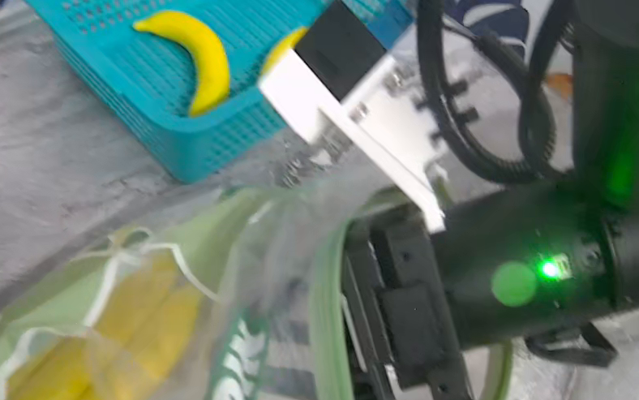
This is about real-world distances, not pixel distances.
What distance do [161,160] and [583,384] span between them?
1.284 feet

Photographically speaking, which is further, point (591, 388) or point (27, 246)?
point (591, 388)

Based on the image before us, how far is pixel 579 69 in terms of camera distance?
172mm

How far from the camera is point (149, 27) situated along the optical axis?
1.911ft

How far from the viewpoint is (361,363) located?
199mm

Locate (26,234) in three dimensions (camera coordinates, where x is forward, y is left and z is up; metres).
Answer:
(0.420, 0.236, -0.027)

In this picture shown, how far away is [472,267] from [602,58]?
71mm

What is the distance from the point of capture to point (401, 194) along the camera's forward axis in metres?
0.216

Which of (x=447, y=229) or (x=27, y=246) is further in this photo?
(x=27, y=246)

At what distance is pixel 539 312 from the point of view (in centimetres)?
19.5

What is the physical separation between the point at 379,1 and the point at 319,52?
0.428 meters

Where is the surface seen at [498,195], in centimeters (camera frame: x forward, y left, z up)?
(21.2, -6.6, 0.0)

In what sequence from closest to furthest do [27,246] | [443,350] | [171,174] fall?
[443,350] → [27,246] → [171,174]

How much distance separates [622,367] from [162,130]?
41.0 centimetres

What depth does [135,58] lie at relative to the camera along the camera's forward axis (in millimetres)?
563

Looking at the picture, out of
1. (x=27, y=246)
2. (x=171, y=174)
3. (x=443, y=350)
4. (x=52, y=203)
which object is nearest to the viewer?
(x=443, y=350)

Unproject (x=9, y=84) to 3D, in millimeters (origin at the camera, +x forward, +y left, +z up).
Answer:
(510, 294, 99)

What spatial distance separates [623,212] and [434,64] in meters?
0.082

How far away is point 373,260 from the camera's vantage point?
200 mm

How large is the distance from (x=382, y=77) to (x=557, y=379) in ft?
1.076

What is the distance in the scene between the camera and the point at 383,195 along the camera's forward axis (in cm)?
22.0

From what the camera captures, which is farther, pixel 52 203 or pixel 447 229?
pixel 52 203

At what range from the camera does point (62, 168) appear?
0.467 m
